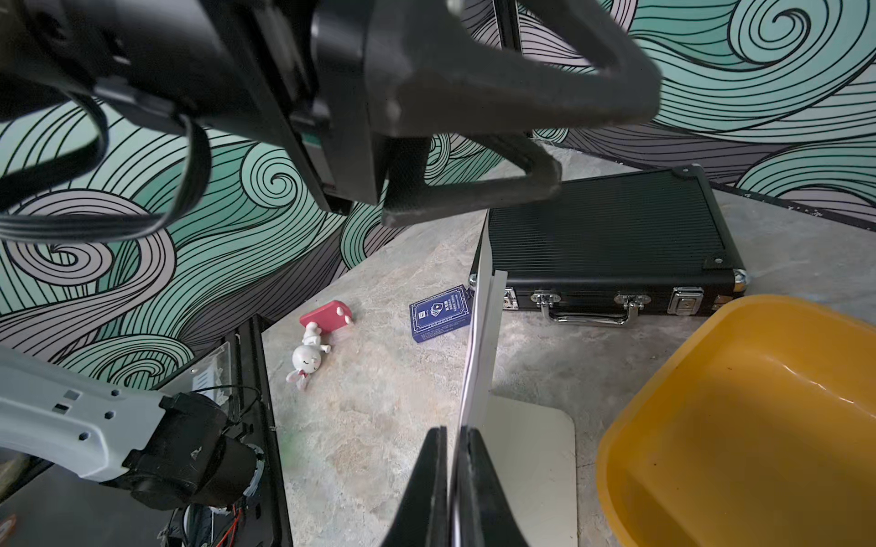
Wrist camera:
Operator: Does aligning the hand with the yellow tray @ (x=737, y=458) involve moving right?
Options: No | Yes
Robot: Yes
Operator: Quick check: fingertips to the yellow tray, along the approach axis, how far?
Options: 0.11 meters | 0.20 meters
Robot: 0.11 meters
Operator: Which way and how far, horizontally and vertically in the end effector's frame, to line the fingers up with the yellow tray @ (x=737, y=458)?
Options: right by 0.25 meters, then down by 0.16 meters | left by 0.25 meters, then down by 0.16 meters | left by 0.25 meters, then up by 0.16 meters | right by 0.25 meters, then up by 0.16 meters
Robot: right by 0.25 meters, then down by 0.16 meters
